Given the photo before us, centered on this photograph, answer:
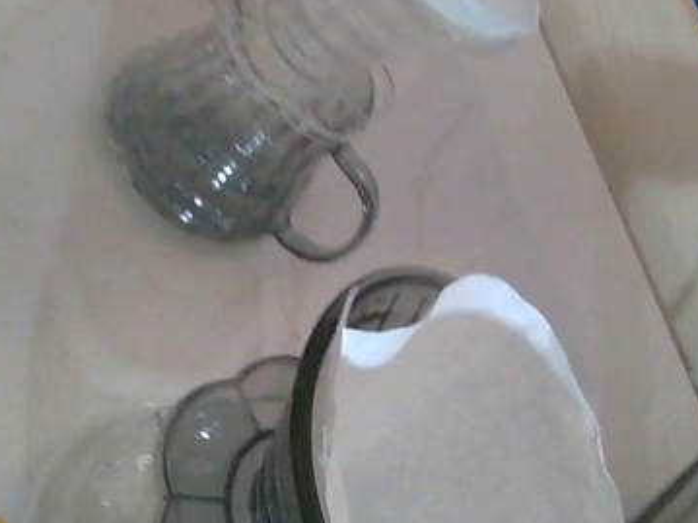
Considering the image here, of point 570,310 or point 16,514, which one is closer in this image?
point 16,514

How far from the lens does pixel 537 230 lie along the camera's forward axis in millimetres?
614

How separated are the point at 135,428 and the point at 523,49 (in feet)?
1.79

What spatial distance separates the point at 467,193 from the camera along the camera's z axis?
56.4 cm

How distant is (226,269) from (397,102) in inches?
8.67

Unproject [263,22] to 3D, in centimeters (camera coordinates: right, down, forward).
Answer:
(-3.5, -9.8, 31.3)

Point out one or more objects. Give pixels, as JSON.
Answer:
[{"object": "filter", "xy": [477, 488]}]

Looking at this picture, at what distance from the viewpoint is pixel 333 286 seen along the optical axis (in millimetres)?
434

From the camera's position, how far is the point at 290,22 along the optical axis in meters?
0.30

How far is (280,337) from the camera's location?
1.294 ft

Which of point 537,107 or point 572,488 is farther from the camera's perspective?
point 537,107

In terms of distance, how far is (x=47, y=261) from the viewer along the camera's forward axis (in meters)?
0.32

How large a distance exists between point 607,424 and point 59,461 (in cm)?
42.3

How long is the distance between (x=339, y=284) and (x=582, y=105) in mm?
469

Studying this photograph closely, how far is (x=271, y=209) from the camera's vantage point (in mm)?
371

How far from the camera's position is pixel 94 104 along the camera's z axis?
1.212 feet

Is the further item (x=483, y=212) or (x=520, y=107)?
(x=520, y=107)

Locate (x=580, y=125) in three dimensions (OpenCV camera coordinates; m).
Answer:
(0.226, -0.133, 0.748)
